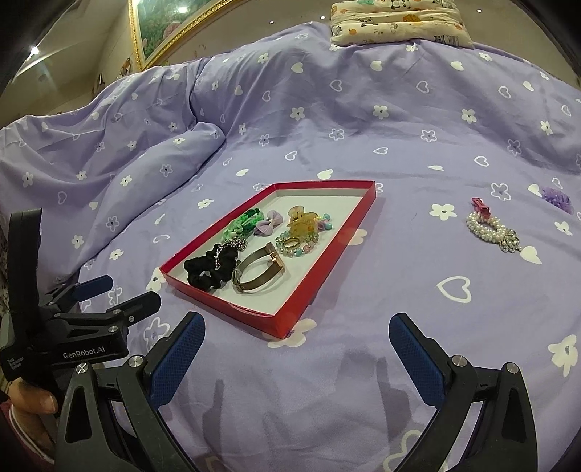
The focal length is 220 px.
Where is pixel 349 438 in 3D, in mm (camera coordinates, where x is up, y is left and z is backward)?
(-108, -31, -90)

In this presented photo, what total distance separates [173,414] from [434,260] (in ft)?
0.909

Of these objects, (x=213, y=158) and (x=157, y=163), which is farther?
(x=213, y=158)

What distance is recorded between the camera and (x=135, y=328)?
0.201 m

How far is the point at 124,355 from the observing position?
96 millimetres

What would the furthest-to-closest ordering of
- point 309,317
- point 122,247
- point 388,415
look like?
point 122,247 > point 309,317 > point 388,415

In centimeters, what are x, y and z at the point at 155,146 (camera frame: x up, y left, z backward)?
(37.5, 50.6, -63.1)

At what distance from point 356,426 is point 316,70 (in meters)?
0.722

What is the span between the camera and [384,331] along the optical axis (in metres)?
0.150

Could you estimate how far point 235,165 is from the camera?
2.101 ft

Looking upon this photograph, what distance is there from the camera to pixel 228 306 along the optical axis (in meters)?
0.177

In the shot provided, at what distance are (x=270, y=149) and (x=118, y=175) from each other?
0.524 m

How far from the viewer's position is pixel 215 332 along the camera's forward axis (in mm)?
179

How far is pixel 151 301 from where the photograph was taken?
0.501ft

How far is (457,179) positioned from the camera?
0.310 m

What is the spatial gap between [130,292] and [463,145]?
75.7cm

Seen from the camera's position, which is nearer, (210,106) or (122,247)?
(122,247)
